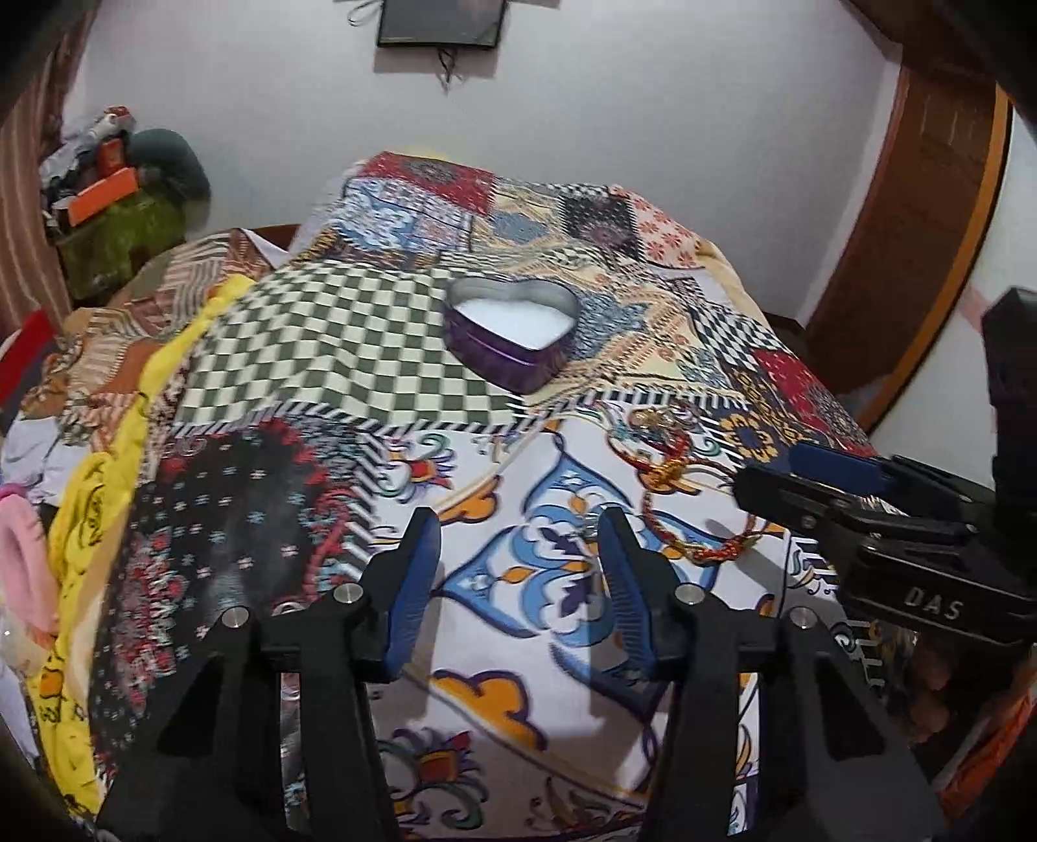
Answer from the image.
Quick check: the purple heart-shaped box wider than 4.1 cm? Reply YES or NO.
YES.

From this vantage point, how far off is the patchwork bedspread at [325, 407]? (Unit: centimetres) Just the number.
20.4

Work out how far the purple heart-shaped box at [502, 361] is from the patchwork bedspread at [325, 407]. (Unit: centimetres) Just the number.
11.1

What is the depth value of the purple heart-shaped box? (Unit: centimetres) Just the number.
24.7

